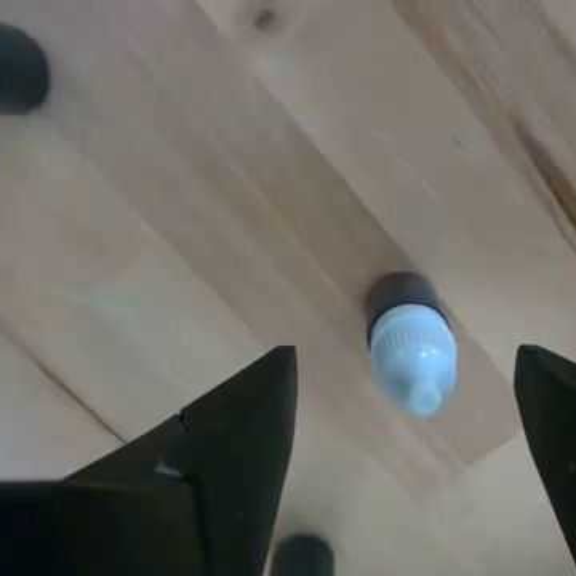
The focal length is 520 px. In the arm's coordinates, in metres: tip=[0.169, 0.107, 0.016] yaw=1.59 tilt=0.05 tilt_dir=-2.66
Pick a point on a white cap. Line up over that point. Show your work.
White cap: at (410, 346)
Where the gripper would land: (418, 374)
Gap right in the image ≈ -0.003 m
Gap up in the image ≈ 0.010 m
Image right, in the arm's axes = (cos(yaw), sin(yaw)) = (cos(1.59), sin(1.59)) = (-0.019, 1.000)
Image up, in the arm's axes = (-sin(yaw), cos(yaw)) = (-1.000, -0.019)
Move = gap right × image right + gap up × image up = -0.003 × (-0.019, 1.000) + 0.010 × (-1.000, -0.019) = (-0.010, -0.003) m
New position = tip + move = (0.169, 0.107) + (-0.010, -0.003) = (0.159, 0.104) m
Distance to move = √((-0.010)² + (-0.003)²) = 0.010 m
Lined up already (within 0.02 m)? 0.010 < 0.02, so yes
